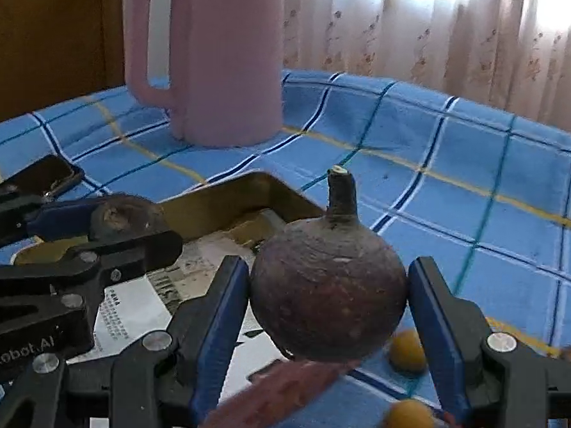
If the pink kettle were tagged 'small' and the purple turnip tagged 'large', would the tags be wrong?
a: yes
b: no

a

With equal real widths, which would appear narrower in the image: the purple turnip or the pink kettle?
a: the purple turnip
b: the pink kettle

b

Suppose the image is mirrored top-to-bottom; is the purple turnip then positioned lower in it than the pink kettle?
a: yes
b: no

b

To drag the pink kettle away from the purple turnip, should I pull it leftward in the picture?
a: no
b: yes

b

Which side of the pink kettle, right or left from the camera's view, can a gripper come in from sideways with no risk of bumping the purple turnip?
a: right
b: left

b

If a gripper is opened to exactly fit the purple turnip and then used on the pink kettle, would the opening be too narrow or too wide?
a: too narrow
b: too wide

a

